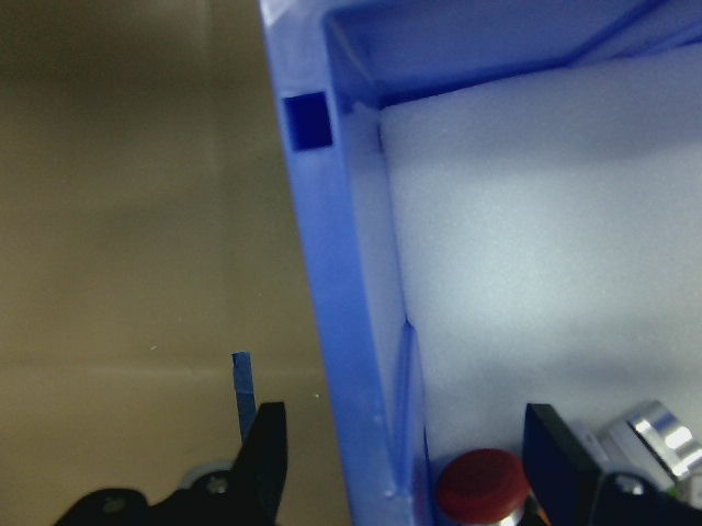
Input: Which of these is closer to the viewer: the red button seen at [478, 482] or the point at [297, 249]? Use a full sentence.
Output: Depth-wise, of the red button seen at [478, 482] and the point at [297, 249], the nearer is the red button seen at [478, 482].
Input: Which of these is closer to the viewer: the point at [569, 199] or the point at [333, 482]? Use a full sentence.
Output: Depth-wise, of the point at [569, 199] and the point at [333, 482], the nearer is the point at [569, 199].
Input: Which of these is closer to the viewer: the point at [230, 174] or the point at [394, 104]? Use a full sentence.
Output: Depth-wise, of the point at [230, 174] and the point at [394, 104], the nearer is the point at [394, 104].
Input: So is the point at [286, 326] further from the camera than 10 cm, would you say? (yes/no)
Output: yes
